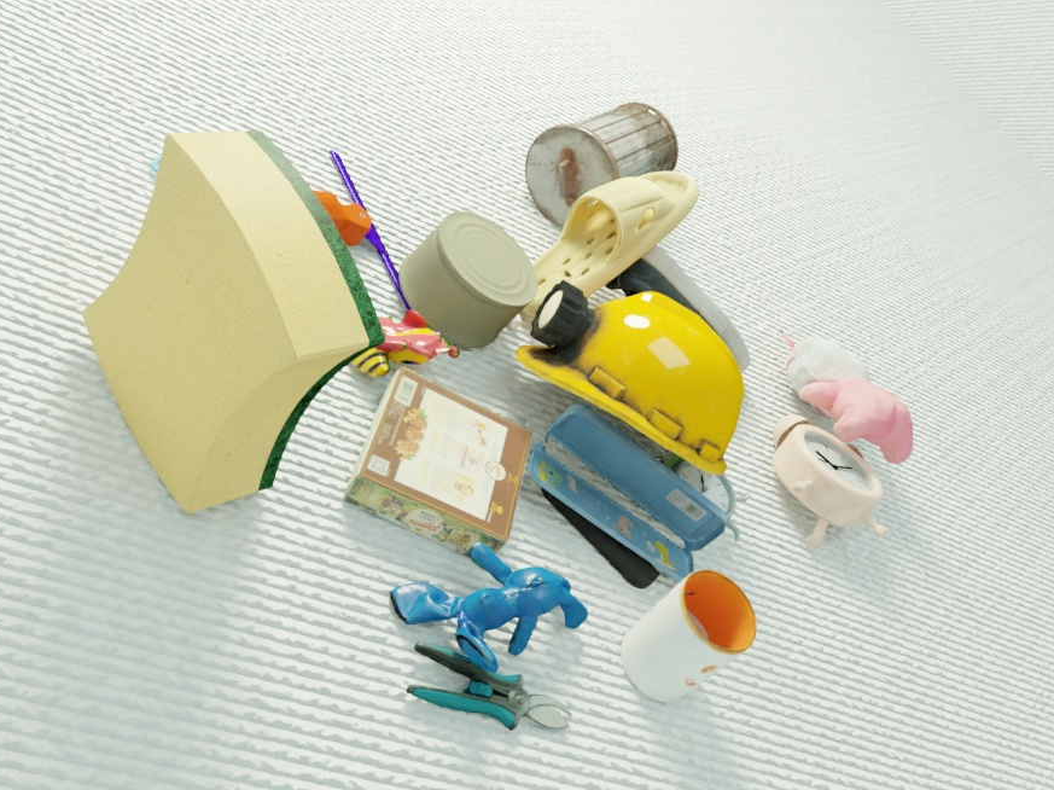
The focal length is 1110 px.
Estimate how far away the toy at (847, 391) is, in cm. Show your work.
Edge pixels: (782, 335), (909, 456)
Actual size across the view ≈ 22.4 cm
Apparent size = √((909 - 782)² + (456 - 335)²) = 175 px
Depth = focal length · actual size / apparent size = 1110 · 22.4 / 175 = 142.1 cm
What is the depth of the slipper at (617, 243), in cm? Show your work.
Edge pixels: (522, 316), (694, 179)
Actual size across the view ≈ 25.0 cm
Apparent size = √((694 - 522)² + (316 - 179)²) = 220 px
Depth = focal length · actual size / apparent size = 1110 · 25.0 / 220 = 126.1 cm
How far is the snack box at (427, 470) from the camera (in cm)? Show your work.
Edge pixels: (369, 432), (517, 496)
Actual size across the view ≈ 14.8 cm
Apparent size = √((517 - 369)² + (496 - 432)²) = 161 px
Depth = focal length · actual size / apparent size = 1110 · 14.8 / 161 = 102.0 cm
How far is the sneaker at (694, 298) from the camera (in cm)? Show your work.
Edge pixels: (612, 280), (748, 365)
Actual size across the view ≈ 19.3 cm
Apparent size = √((748 - 612)² + (365 - 280)²) = 160 px
Depth = focal length · actual size / apparent size = 1110 · 19.3 / 160 = 133.9 cm
